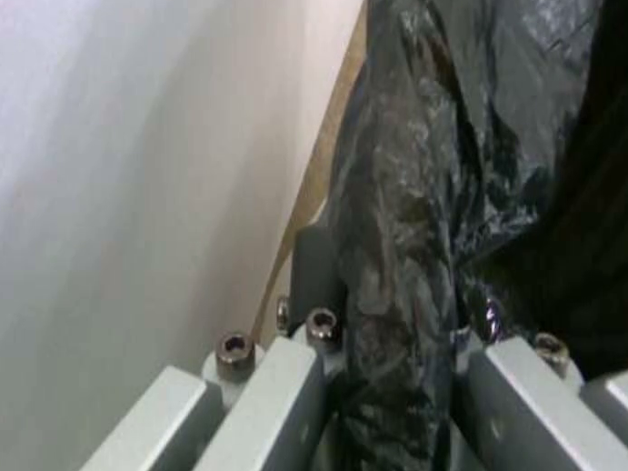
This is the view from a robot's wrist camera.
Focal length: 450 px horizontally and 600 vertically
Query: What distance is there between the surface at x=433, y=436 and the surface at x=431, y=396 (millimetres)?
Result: It comes to 6 millimetres.
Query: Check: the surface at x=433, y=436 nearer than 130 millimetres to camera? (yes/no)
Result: yes
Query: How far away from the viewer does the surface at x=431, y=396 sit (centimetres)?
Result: Around 8.8 centimetres.
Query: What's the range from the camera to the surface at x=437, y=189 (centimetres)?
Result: Looks like 9.2 centimetres.
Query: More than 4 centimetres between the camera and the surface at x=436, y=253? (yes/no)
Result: yes
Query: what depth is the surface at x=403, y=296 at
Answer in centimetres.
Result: I'd say 9.0 centimetres.
